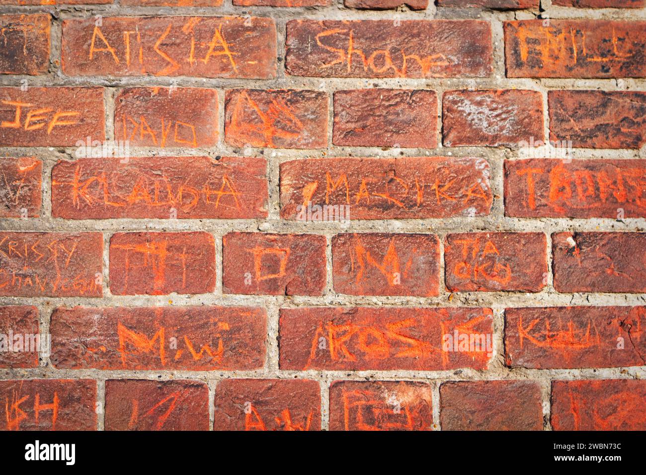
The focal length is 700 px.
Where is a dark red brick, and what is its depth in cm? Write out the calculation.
Pixel: (158, 337)
Edges: (51, 337), (265, 337)
Size in the image = 265 - 51 = 214 px
Actual size ≈ 24.2 cm
Depth = focal length * actual size / size in the image = 700 * 24.2 / 214 = 79.2 cm
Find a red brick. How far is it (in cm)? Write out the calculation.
Pixel: (160, 188)
Edges: (51, 189), (267, 188)
Size in the image = sqrt((267 - 51)^2 + (189 - 188)^2) = 216 px
Actual size ≈ 24.6 cm
Depth = focal length * actual size / size in the image = 700 * 24.6 / 216 = 79.7 cm
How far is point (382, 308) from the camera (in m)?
0.800
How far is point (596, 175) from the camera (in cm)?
80.2
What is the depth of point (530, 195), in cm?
80.2
